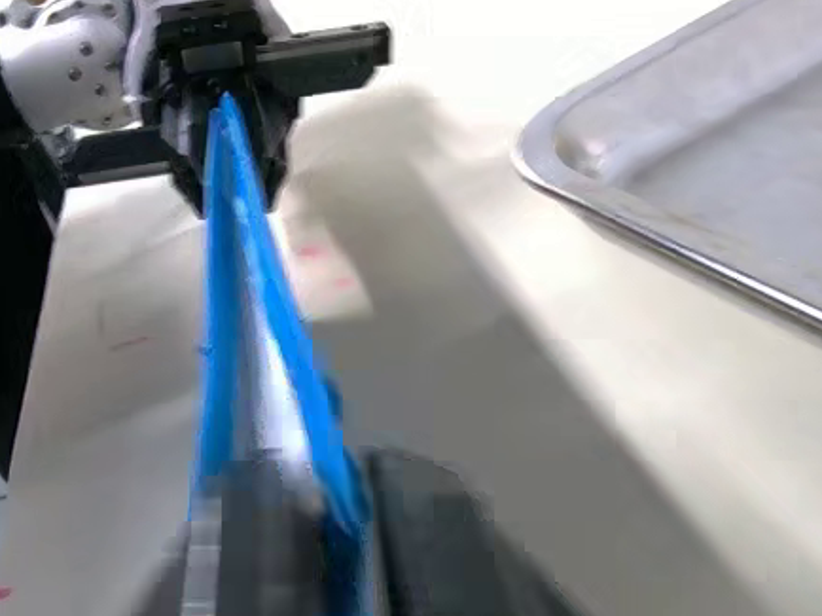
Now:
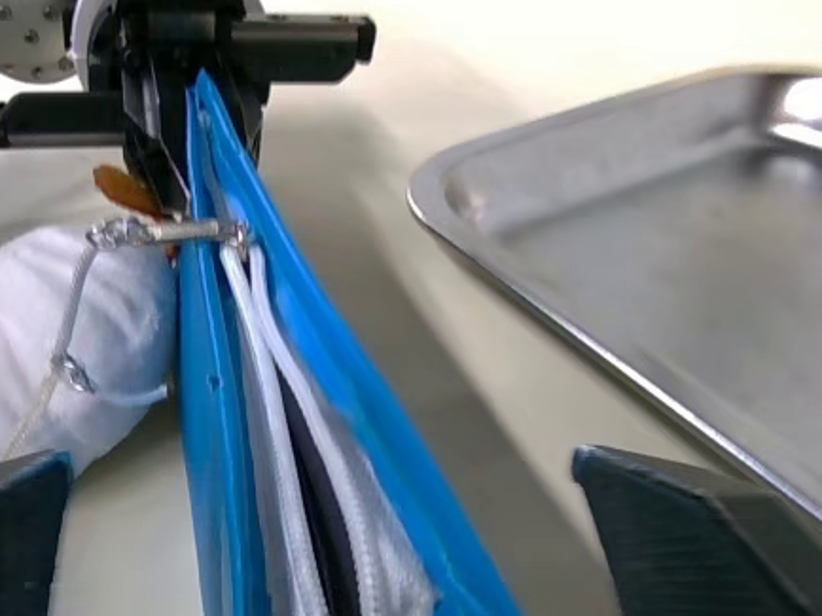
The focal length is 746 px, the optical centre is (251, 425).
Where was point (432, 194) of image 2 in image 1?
[545, 151]
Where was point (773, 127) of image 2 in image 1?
out of view
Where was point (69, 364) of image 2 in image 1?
moved
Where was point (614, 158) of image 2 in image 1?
[757, 59]
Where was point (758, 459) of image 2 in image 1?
out of view
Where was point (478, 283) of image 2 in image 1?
[607, 234]
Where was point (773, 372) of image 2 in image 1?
out of view
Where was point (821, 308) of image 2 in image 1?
out of view
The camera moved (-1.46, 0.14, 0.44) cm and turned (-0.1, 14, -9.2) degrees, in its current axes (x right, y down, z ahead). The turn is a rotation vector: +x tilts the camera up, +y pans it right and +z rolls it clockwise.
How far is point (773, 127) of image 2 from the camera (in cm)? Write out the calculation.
Same point in image 1: out of view, so can't triangulate
Depth ≈ 30.3 cm
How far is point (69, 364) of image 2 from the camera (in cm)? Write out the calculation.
Same point in image 1: it moved, so can't triangulate
Depth ≈ 17.2 cm
